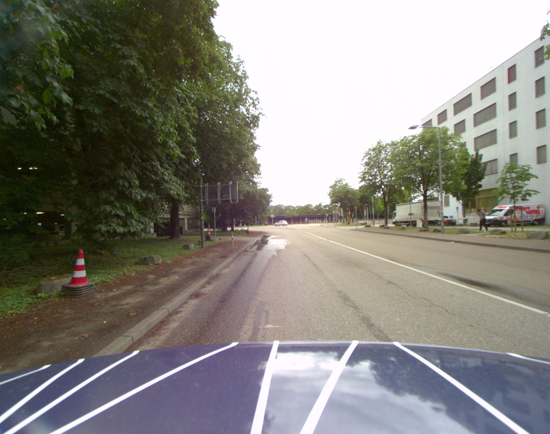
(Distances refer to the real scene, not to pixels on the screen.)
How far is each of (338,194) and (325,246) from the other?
110 ft

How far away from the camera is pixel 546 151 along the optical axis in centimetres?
2526

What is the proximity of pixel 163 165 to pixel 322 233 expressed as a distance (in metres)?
22.0

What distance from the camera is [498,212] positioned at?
27.2 meters

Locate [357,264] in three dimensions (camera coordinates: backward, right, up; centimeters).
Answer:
(-884, 313, -183)

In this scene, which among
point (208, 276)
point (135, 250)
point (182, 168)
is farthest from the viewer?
point (135, 250)

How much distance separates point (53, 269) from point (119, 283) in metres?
2.71

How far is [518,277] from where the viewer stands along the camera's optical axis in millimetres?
6190

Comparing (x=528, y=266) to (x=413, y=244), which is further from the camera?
(x=413, y=244)

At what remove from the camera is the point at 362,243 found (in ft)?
52.8

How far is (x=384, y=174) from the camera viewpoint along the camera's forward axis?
27.2m

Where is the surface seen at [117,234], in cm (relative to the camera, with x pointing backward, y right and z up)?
(-619, -416, -47)

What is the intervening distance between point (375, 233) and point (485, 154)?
23.2 meters

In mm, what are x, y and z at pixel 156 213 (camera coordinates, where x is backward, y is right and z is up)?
(-8412, -4241, 125)

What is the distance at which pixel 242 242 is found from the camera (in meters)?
20.0

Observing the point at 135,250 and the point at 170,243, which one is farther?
the point at 170,243

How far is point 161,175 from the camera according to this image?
27.7ft

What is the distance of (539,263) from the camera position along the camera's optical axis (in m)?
7.64

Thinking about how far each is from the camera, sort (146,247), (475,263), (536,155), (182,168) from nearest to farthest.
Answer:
(475,263)
(182,168)
(146,247)
(536,155)

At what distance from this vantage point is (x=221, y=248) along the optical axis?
15223mm

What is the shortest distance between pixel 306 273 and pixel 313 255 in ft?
13.9

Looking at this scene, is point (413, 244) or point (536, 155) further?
point (536, 155)

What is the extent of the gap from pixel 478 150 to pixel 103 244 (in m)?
40.4
